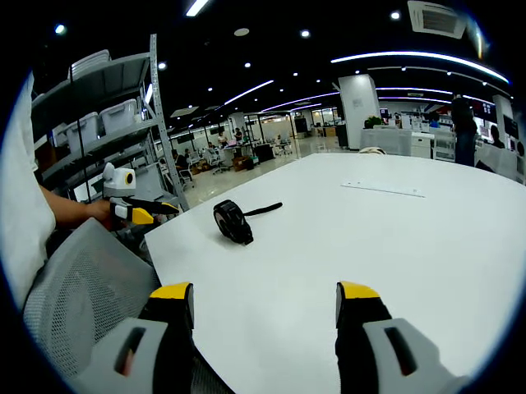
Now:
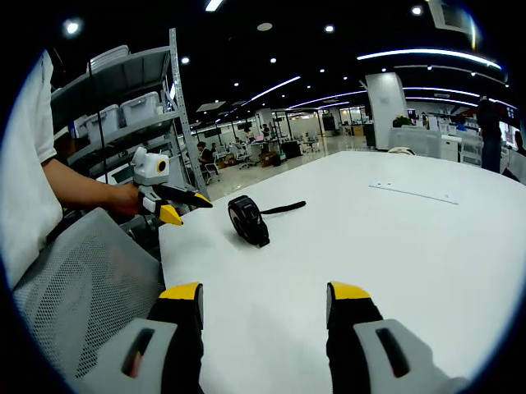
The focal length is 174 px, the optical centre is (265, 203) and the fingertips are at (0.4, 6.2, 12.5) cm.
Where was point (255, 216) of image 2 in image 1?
[239, 217]
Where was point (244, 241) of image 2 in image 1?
[230, 241]
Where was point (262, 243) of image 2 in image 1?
[247, 242]
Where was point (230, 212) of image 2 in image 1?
[216, 215]
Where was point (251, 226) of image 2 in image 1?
[237, 227]
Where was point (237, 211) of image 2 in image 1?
[223, 214]
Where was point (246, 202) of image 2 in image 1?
[231, 205]
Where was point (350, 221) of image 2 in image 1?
[325, 218]
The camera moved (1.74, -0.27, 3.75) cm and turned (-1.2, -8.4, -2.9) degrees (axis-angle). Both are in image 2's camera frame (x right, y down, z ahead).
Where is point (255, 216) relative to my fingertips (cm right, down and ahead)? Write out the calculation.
Match in image 1: (239, 217)
Lens distortion: small
With the camera's turn undone = (239, 217) rotated by (1.2, 8.4, 2.9) degrees = (264, 213)
Shift in x = 264 - 255 = 9 px, too small to triangulate
Depth by eye ≈ 32.6 cm
Right of the camera = (x - centre x) * depth / focal length = (255 - 265) * 32.6 / 174 = -1.9 cm
Down from the camera = (y - centre y) * depth / focal length = (216 - 203) * 32.6 / 174 = 2.4 cm
From the fingertips = (right, down, depth) - fingertips = (-1.9, 2.4, 32.6) - (0.4, 6.2, 12.5) = (-2.3, -3.8, 20.1) cm
Between the fingers? no
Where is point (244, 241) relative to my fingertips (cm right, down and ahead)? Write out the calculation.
Match in image 1: (230, 241)
Lens distortion: small
With the camera's turn undone = (230, 241) rotated by (1.2, 8.4, 2.9) degrees = (254, 235)
Shift in x = 254 - 244 = 10 px
Pixels from centre = 254 - 265 = -11 px
Depth = (focal length * move right - pixels from centre * move ahead) / shift = (174 * 1.74 - (-11) * 3.75) / 10 = (302.76 - (-41.25)) / 10 = 344.01 / 10 = 34.4 cm
Right of the camera ≈ -4.2 cm
Down from the camera ≈ 7.8 cm
From the fingertips = (right, down, depth) - fingertips = (-4.2, 7.8, 34.4) - (0.4, 6.2, 12.5) = (-4.6, 1.6, 21.9) cm
Between the fingers? no
